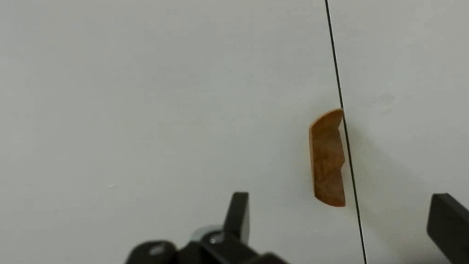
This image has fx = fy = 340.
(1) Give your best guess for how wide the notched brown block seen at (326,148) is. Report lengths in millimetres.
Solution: approximately 24 mm
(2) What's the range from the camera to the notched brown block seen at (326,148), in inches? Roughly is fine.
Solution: approximately 9 in
